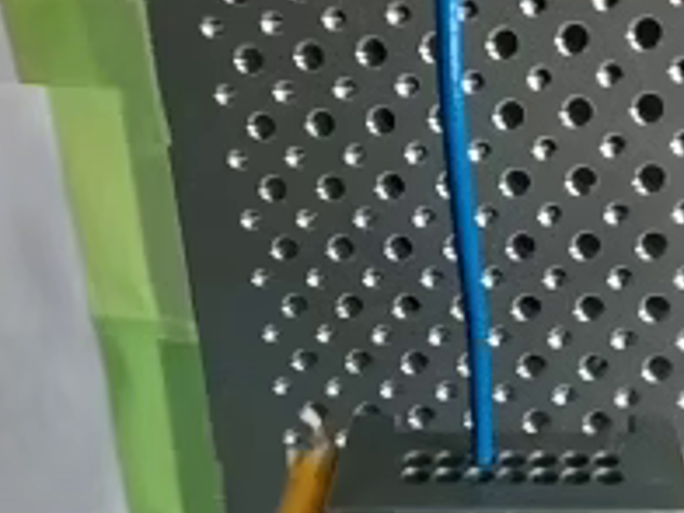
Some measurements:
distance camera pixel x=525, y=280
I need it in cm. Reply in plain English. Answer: Pixel x=525, y=280 is at a depth of 32.0 centimetres.
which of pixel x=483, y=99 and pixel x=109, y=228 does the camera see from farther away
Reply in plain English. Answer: For pixel x=483, y=99 versus pixel x=109, y=228, the deeper object is pixel x=109, y=228.
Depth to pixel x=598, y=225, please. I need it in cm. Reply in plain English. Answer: From the lens, pixel x=598, y=225 is about 30.5 centimetres away.
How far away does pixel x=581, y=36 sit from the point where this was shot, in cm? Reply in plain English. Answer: In camera coordinates, pixel x=581, y=36 has a depth of 29.3 centimetres.
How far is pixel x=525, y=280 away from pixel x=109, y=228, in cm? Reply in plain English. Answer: The direct distance between pixel x=525, y=280 and pixel x=109, y=228 works out to 14.5 centimetres.
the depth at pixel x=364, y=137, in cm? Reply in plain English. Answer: Seen from the camera, pixel x=364, y=137 lies at a depth of 32.5 centimetres.
